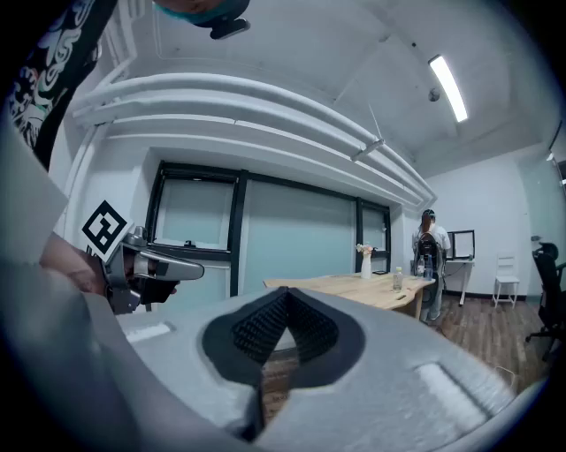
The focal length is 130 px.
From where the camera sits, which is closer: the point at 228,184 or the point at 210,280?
the point at 210,280

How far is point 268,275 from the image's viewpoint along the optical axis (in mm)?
1413

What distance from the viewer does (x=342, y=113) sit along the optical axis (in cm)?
161.6

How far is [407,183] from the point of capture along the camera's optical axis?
1.67 meters

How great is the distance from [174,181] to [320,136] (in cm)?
156.3

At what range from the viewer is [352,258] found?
6.097 ft

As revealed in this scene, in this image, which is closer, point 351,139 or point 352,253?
point 351,139

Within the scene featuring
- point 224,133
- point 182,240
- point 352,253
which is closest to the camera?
point 224,133

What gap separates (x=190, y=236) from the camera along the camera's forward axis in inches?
46.84

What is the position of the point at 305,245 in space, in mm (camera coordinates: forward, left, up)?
(1609, -244, -277)

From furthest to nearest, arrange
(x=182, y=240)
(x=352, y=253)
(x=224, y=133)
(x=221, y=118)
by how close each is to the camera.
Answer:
(x=352, y=253) > (x=182, y=240) > (x=224, y=133) > (x=221, y=118)

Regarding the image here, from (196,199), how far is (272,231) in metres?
0.90

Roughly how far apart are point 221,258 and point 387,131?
3472 mm

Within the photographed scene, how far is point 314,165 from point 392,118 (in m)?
2.18

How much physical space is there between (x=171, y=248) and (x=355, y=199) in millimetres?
2465

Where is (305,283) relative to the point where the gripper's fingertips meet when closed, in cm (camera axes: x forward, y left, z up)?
(89.6, -16.6, -43.1)

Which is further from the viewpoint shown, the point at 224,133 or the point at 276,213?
the point at 276,213

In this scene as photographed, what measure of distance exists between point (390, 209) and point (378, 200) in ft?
1.75

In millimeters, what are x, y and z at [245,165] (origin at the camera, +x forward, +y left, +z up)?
(1266, 409, 590)

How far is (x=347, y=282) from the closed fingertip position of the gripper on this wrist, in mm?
1163

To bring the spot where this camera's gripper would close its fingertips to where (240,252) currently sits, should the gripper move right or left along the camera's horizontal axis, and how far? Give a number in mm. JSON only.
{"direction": "left", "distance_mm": 462}

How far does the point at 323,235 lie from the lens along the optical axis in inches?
67.55

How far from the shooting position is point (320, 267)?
1650 millimetres

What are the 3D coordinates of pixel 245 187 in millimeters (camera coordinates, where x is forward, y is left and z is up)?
(1339, 421, 375)

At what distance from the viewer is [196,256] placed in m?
1.13

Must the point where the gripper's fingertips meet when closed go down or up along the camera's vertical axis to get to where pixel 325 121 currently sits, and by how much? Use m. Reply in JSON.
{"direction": "up", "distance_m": 0.868}

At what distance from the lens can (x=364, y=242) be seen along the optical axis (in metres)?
2.00
